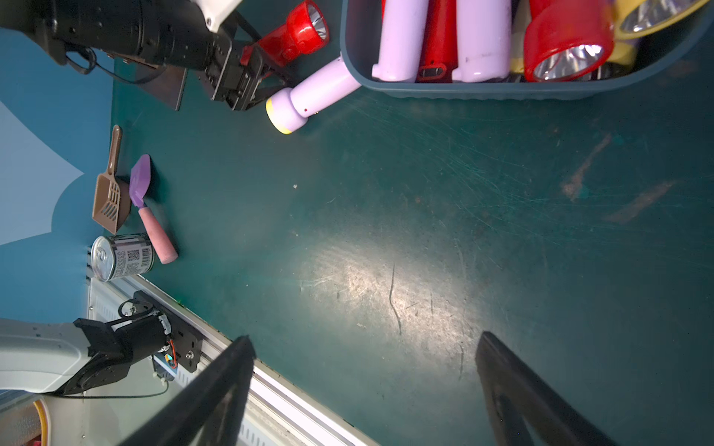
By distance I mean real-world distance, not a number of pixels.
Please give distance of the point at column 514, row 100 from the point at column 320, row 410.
41.7 cm.
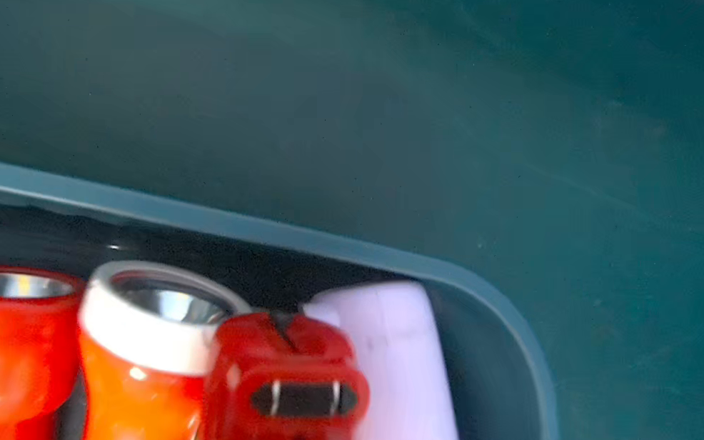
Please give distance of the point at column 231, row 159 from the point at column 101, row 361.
9.0 cm.
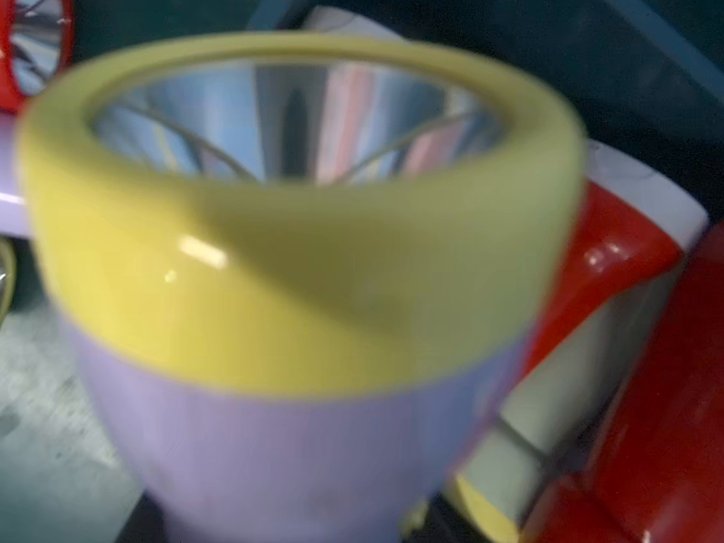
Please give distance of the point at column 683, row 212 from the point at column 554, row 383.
6.5 cm.
